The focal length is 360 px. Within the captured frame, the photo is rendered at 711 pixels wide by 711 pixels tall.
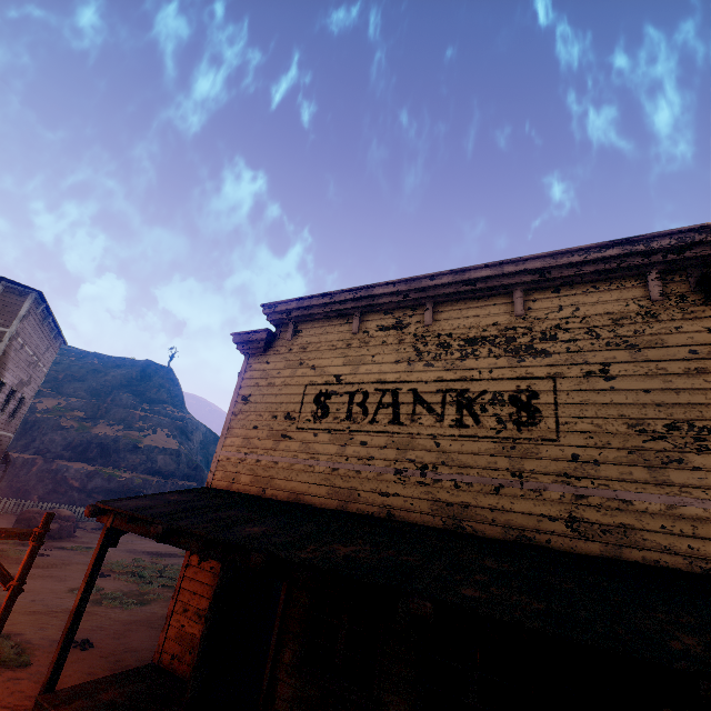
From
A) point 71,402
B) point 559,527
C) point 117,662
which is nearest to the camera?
point 559,527

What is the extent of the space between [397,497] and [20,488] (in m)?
34.8

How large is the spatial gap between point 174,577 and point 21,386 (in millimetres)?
13122

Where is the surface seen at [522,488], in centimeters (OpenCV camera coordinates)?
(246, 195, 523)

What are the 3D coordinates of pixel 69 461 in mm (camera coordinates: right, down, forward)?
(-26479, 9820, 32906)

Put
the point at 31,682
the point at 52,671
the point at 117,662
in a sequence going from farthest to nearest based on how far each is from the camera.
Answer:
1. the point at 117,662
2. the point at 31,682
3. the point at 52,671

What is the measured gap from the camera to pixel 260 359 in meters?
9.20

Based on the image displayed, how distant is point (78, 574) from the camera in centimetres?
1480

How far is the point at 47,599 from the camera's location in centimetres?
1184

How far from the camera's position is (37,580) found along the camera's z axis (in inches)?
527

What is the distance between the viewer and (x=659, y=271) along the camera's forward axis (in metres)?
5.56

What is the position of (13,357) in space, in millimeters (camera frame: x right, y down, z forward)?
(-16186, 79, 16844)

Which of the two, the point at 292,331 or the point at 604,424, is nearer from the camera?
the point at 604,424

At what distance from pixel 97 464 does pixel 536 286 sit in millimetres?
40575

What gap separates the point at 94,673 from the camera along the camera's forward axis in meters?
8.12

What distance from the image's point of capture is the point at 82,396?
4728 cm

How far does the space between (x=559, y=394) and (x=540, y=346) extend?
894 millimetres

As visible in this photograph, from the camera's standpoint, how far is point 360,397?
7262mm

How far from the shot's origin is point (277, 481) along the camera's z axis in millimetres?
7367

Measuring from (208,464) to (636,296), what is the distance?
193 feet

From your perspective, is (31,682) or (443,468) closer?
(443,468)

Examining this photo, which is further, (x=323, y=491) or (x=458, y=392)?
(x=323, y=491)

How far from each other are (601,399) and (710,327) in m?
1.72
